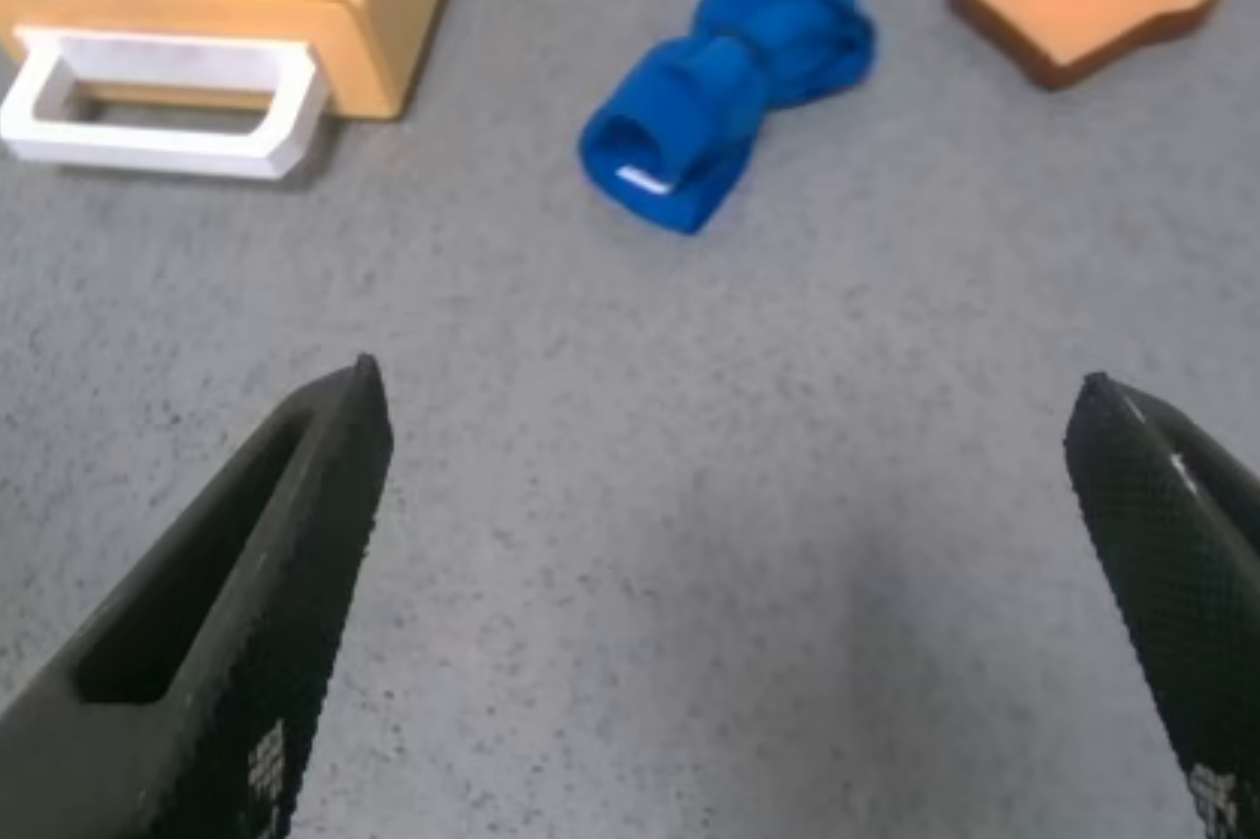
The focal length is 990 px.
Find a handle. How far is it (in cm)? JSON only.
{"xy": [71, 56], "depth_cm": 47.1}
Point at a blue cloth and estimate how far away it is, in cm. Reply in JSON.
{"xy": [776, 46], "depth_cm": 44.5}
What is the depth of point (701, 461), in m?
0.401
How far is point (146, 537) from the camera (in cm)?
40.2
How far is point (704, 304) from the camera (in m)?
0.435
